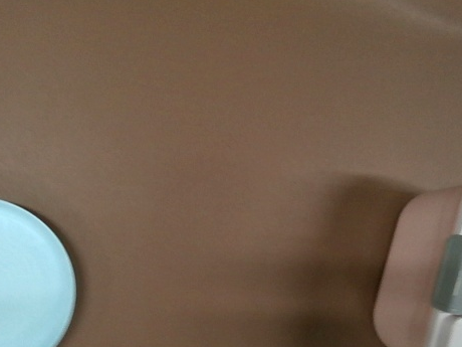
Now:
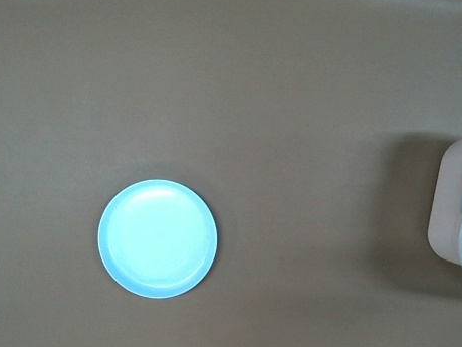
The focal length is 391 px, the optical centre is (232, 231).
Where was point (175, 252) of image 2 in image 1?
[7, 311]
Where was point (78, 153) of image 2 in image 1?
out of view
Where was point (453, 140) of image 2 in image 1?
[415, 193]
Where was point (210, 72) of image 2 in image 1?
[94, 50]
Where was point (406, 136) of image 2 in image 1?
[357, 179]
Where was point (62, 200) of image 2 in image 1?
out of view
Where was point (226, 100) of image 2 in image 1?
[114, 93]
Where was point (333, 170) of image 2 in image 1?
[258, 213]
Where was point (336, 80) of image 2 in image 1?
[274, 91]
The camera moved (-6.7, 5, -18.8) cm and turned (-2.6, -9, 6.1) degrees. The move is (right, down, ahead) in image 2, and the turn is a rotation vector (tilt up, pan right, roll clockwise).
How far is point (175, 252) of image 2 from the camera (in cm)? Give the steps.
Match in image 1: (7, 311)
Lens distortion: small
Corrected for the turn = (7, 311) rotated by (2.6, 9, -6.1) degrees = (92, 306)
Disparity in x = 92 − 175 = -83 px
Pixels from centre = 92 − 232 = -140 px
Depth = (focal length × move right − pixels from centre × move ahead) ÷ disparity = (391 × (-6.7) − (-140) × (-18.8)) ÷ (-83) = (-2619.7 − 2632) ÷ (-83) = -5251.7 ÷ (-83) = 63.3 cm
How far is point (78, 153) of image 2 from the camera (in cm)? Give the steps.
Match in image 1: out of view, so can't triangulate
Depth by eye ≈ 61.6 cm
